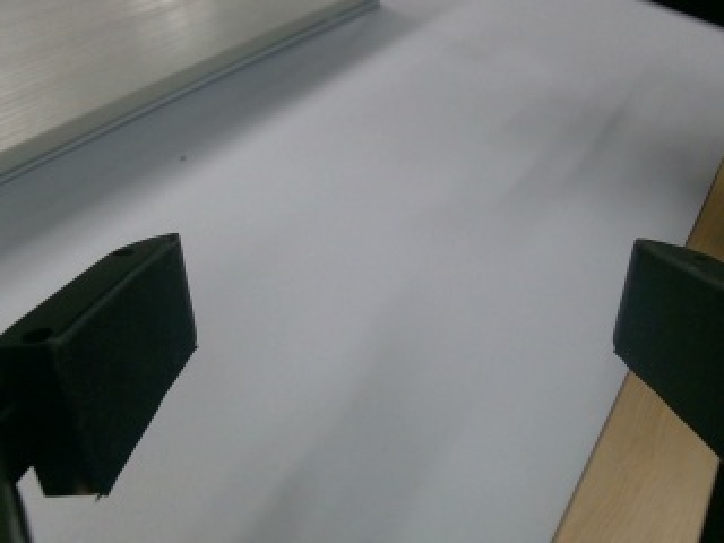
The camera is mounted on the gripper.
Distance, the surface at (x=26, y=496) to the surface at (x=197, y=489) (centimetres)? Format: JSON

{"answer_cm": 4.9}

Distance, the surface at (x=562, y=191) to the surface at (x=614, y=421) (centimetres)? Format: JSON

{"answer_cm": 12.4}

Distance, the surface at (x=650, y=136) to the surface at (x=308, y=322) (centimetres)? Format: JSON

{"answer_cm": 25.6}

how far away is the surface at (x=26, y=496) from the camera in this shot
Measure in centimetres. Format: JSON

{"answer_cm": 14.5}

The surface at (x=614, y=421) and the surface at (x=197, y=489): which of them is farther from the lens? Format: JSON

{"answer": "surface at (x=614, y=421)"}

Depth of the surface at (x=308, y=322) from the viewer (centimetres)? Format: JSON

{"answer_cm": 19.3}

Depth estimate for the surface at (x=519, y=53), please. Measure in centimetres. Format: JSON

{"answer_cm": 35.3}

